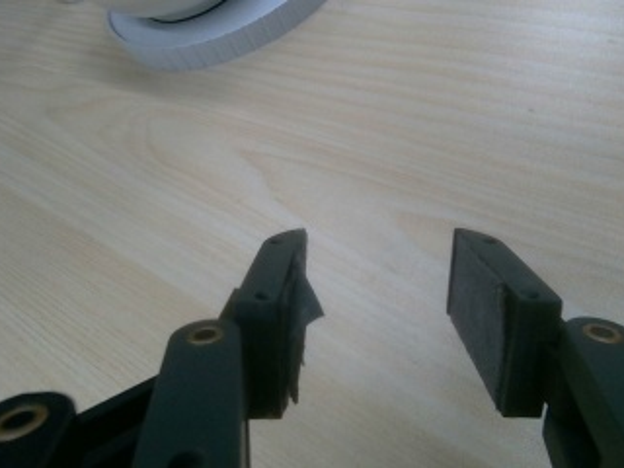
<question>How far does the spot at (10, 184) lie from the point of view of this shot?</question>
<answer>Approximately 25.3 cm.</answer>
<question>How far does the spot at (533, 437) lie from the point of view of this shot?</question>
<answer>Approximately 11.5 cm.</answer>
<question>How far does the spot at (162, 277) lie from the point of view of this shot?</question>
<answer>Approximately 18.6 cm.</answer>
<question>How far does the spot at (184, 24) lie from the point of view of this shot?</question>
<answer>Approximately 25.1 cm.</answer>
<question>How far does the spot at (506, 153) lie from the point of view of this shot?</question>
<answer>Approximately 16.1 cm.</answer>
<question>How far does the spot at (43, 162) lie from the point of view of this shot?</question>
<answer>Approximately 25.3 cm.</answer>
